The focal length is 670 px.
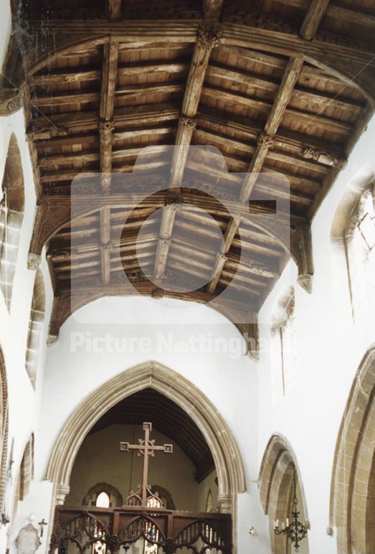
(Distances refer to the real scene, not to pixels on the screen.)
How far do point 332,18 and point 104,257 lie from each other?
5.78 meters

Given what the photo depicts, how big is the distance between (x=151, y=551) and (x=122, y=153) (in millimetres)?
10854

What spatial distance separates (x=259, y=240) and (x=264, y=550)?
491 centimetres

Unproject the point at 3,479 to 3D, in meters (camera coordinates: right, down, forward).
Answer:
(-1.99, 2.20, 7.32)

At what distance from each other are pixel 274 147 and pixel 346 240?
4.93ft

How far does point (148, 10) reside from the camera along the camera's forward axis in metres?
6.73

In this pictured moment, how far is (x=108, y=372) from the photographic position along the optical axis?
1178 cm

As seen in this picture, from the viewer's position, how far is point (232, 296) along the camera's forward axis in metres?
12.4

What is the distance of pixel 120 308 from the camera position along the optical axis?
1230 centimetres

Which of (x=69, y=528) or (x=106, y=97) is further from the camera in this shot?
(x=69, y=528)

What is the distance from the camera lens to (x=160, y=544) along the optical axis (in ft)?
35.4

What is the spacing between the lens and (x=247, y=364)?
478 inches

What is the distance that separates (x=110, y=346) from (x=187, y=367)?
1.43m

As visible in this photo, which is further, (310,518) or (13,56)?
(310,518)

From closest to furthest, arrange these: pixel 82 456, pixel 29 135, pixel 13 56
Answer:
pixel 13 56, pixel 29 135, pixel 82 456

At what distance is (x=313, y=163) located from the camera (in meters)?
8.73

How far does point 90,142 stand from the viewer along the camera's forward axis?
8537 millimetres

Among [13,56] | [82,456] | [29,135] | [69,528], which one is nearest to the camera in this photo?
[13,56]

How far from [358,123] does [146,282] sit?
5.79 metres

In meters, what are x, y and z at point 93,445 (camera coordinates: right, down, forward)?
(-2.36, 4.23, 16.94)

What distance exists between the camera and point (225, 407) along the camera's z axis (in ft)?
38.6

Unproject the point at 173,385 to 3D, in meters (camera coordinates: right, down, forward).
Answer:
(-0.24, 1.89, 11.84)

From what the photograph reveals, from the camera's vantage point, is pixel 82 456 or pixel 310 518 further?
pixel 82 456
